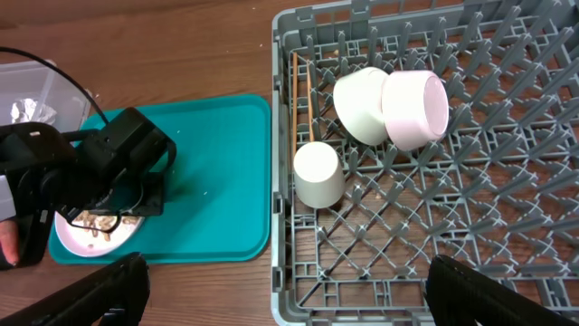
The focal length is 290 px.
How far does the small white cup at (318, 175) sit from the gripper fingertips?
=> ~10.7 in.
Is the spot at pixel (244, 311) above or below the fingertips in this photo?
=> Below.
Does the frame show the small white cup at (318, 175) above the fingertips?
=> Yes.
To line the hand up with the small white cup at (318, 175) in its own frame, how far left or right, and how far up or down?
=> 1.5 in right, 3.7 in down.
